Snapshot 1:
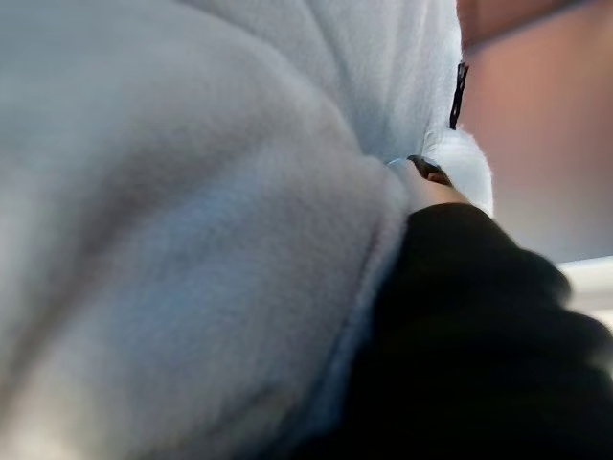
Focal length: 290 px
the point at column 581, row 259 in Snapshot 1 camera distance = 687 mm
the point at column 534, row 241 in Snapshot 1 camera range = 747 mm
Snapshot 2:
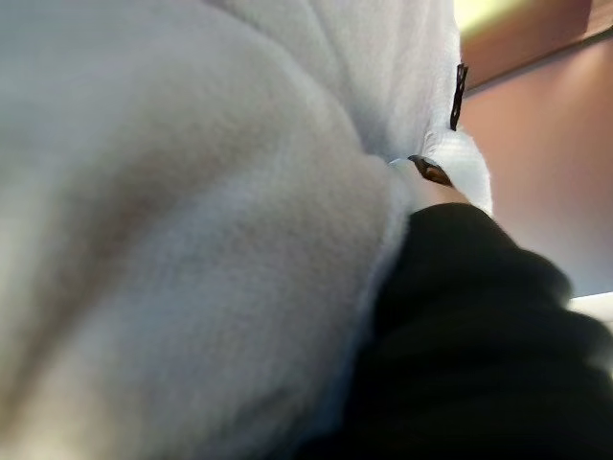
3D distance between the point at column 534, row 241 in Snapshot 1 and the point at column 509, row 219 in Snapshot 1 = 82 mm
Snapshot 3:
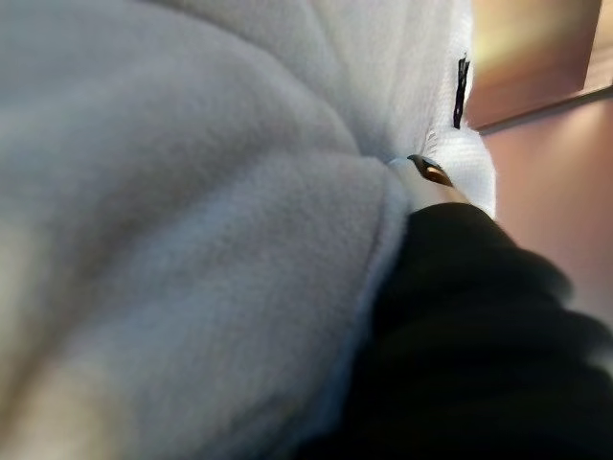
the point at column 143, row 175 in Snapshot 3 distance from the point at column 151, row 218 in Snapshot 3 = 7 mm
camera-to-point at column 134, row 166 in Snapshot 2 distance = 48 mm
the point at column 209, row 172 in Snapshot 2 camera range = 55 mm
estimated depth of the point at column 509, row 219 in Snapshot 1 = 793 mm
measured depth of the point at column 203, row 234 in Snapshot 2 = 53 mm
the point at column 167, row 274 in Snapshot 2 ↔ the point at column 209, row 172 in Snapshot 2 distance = 20 mm
